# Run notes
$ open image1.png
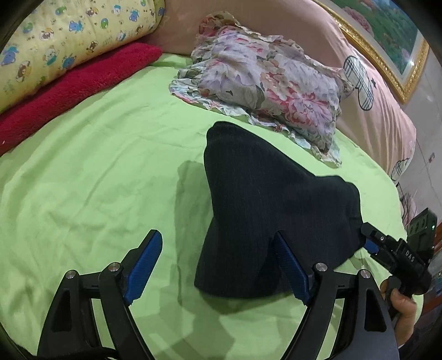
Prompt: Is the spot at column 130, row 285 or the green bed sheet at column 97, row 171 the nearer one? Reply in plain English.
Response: I'd say the spot at column 130, row 285.

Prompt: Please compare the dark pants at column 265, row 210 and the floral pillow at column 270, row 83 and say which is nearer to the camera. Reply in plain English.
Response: The dark pants sit closer.

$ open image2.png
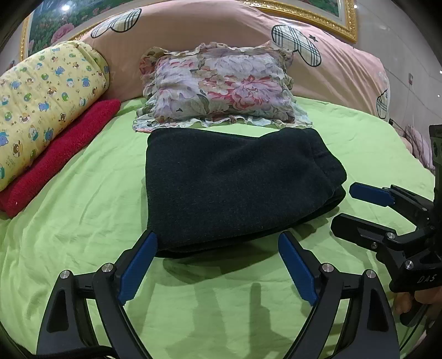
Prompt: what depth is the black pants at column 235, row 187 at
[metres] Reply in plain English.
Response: The black pants at column 235, row 187 sit about 0.158 meters away.

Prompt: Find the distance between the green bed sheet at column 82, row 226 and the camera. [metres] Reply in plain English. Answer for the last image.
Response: 0.177 meters from the camera.

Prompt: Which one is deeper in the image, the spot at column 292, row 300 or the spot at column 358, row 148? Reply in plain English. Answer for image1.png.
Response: The spot at column 358, row 148 is the more distant one.

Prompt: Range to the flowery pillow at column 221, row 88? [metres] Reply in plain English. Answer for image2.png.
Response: I'd say 0.382 meters.

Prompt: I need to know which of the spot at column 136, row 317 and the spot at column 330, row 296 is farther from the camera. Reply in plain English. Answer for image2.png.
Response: The spot at column 136, row 317 is farther.

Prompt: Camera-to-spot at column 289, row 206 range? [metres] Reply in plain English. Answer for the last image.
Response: Close to 0.155 meters.

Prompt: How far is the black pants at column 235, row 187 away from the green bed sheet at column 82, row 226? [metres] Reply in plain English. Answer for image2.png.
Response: It comes to 0.211 meters.

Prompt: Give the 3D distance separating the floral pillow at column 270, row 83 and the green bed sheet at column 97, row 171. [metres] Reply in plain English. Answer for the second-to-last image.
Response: That's roughly 0.377 meters.

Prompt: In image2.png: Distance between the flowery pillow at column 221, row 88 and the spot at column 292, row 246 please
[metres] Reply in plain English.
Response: Estimated: 0.405 meters.

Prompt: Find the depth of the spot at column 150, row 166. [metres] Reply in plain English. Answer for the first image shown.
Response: Somewhere near 0.199 meters.

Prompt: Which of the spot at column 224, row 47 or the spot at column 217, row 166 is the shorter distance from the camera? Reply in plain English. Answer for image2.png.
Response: The nearer one is the spot at column 217, row 166.

